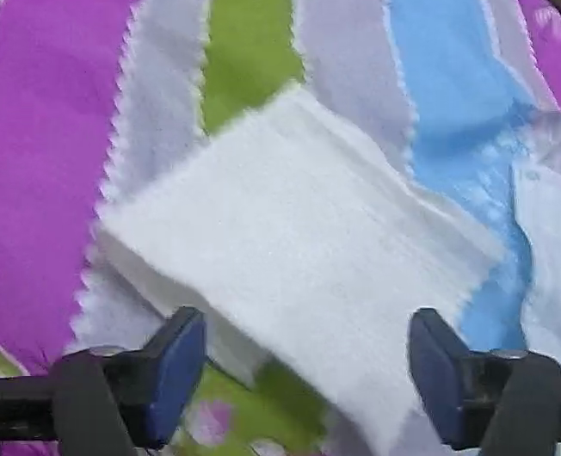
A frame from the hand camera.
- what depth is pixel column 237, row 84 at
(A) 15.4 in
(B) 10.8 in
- (B)
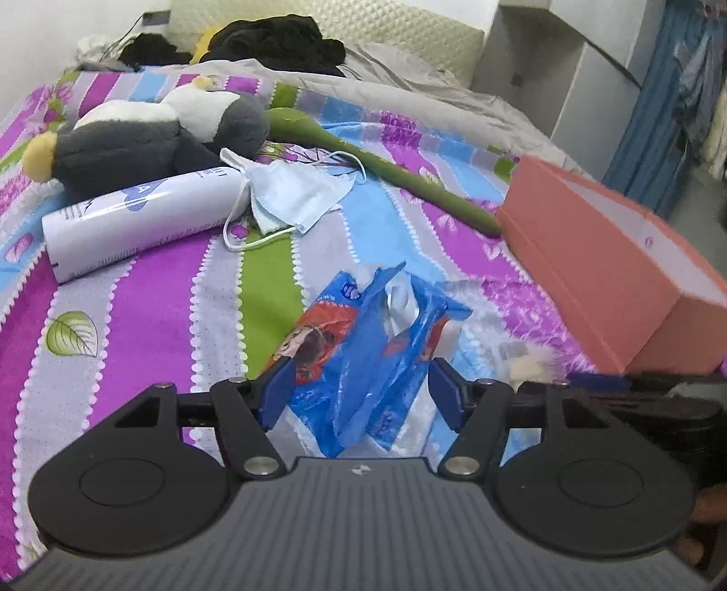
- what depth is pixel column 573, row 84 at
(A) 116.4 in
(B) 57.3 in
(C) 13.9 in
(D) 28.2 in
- (B)
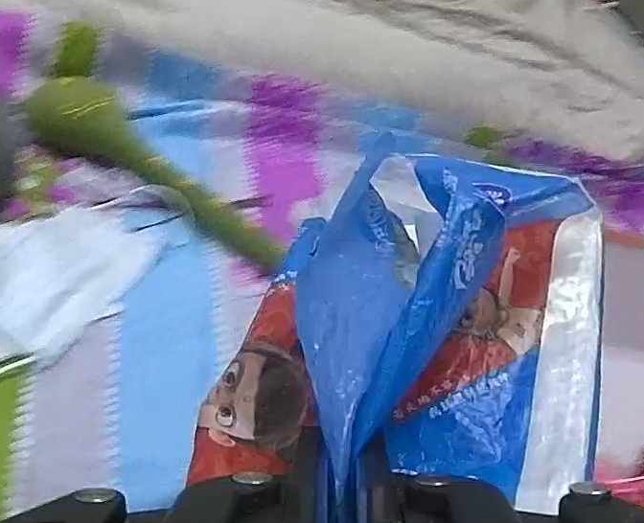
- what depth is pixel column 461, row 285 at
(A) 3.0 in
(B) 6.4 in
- (B)
